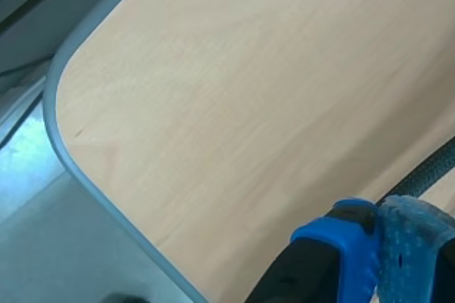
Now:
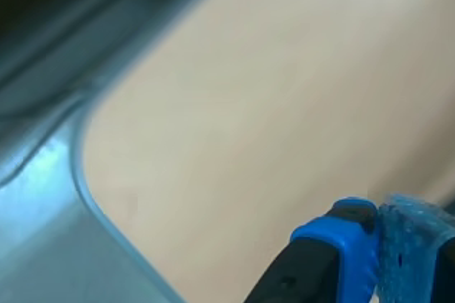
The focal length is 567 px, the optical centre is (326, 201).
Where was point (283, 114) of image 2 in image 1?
[265, 65]
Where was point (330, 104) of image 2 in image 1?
[313, 54]
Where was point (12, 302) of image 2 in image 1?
[5, 272]
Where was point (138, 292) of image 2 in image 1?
[132, 260]
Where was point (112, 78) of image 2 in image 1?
[85, 29]
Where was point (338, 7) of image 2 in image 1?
out of view
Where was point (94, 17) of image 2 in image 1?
out of view
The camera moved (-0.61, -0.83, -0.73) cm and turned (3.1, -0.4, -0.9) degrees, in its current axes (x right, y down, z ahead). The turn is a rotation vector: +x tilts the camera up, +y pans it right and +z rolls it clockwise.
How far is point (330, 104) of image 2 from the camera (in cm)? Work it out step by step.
Same point in image 1: (313, 54)
Lens distortion: small
Without the rotation = (313, 54) rotated by (-3.1, 0.4, 0.9) degrees = (319, 86)
Disparity in y = 86 - 104 = -18 px
Pixels from centre = 86 - 201 = -115 px
Depth = (focal length * move down - pixels from centre * move ahead) / disparity = (567 * (-0.83) - (-115) * (-0.73)) / (-18) = (-470.61 - 83.95) / (-18) = -554.56 / (-18) = 30.8 cm
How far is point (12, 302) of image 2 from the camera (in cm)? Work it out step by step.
Same point in image 1: (5, 272)
Lens distortion: small
Without the rotation = (5, 272) rotated by (-3.1, 0.4, 0.9) degrees = (6, 298)
Disparity in x = 6 - 12 = -6 px, too small to triangulate
Estimated depth: about 107.6 cm
